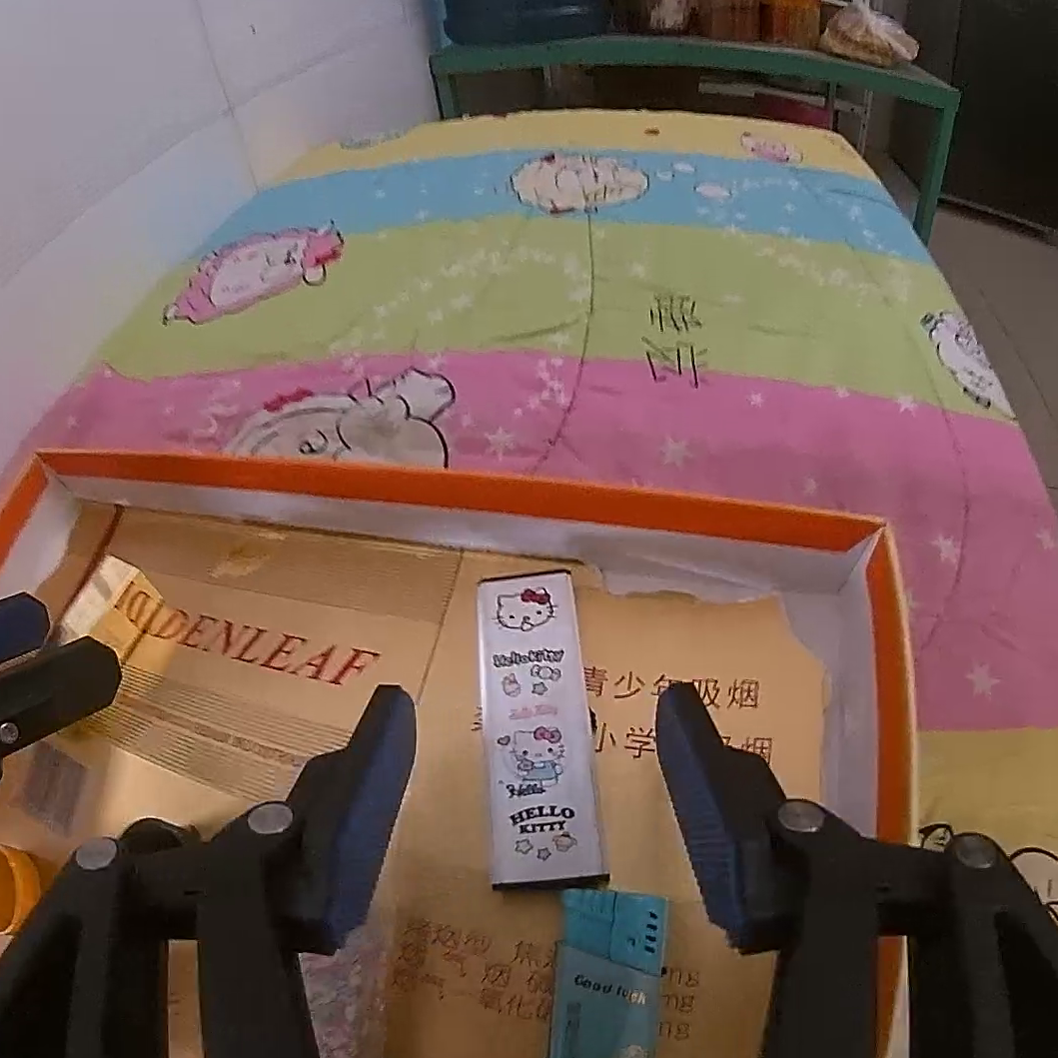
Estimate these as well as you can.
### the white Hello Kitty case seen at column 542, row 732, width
2.5 centimeters.

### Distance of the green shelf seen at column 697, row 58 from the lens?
66.2 centimeters.

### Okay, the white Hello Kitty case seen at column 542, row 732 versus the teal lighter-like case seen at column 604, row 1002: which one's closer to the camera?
The teal lighter-like case.

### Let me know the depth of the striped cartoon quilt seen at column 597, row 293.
25.5 centimeters.

